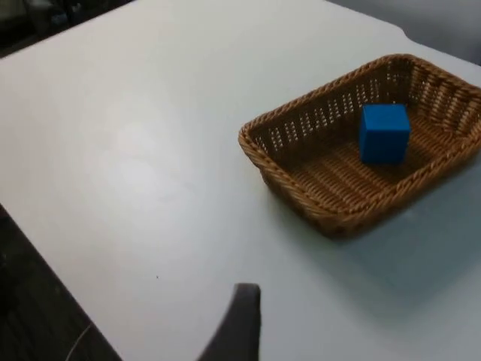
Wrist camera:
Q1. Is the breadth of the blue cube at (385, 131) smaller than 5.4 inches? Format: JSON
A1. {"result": true}

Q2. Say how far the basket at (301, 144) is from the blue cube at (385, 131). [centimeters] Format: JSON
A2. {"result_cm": 11.0}

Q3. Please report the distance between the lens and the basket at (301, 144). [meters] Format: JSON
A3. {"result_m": 0.601}

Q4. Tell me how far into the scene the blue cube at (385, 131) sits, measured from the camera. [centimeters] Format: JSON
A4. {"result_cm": 53.5}

